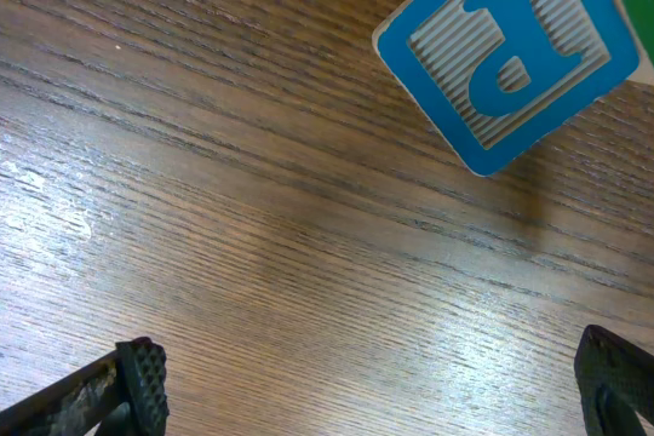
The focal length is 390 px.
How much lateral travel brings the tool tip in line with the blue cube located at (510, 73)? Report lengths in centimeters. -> right by 2.4
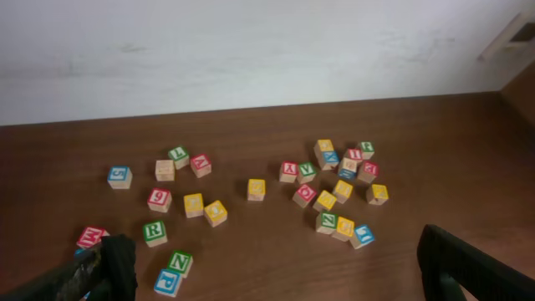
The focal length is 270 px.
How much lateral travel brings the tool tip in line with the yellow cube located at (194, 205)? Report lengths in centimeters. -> left by 12.9
